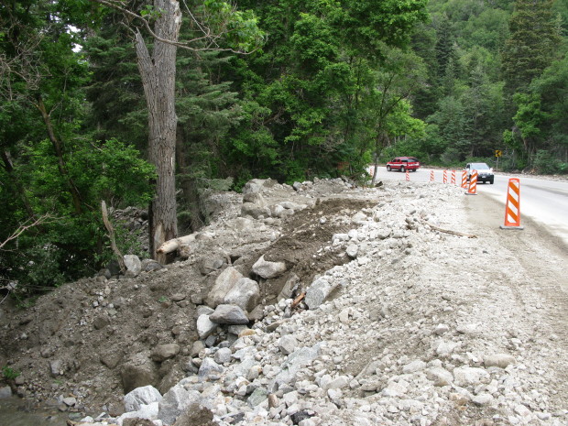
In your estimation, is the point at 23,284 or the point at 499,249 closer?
the point at 499,249

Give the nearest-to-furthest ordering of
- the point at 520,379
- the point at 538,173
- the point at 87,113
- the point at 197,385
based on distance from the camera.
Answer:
the point at 520,379, the point at 197,385, the point at 87,113, the point at 538,173

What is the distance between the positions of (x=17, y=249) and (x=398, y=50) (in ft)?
67.1

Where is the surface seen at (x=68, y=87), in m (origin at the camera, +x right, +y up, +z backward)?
(-5.44, 3.16, -10.98)

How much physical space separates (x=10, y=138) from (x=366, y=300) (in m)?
9.17

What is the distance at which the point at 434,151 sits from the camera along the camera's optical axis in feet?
195

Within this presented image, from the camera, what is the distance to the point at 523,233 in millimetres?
9602

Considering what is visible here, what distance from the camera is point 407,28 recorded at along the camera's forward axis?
2141 cm

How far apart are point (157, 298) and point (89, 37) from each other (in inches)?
428

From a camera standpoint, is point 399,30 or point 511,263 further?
point 399,30

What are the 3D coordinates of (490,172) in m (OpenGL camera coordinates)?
(12.29, 2.40, -25.91)

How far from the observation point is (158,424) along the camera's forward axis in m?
5.66

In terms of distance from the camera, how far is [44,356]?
9.09 metres

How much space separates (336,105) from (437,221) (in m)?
15.3

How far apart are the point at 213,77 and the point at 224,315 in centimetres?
1637

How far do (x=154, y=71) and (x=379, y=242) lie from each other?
7518 millimetres

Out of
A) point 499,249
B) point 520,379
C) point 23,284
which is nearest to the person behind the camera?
point 520,379

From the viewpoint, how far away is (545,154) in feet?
136

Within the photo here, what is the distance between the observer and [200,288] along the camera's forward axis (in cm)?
955

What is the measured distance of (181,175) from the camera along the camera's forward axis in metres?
15.3

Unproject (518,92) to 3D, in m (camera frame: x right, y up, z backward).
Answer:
(24.67, 12.75, -45.91)

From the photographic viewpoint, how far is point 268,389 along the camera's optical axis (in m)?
5.93

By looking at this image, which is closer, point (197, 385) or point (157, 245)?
point (197, 385)
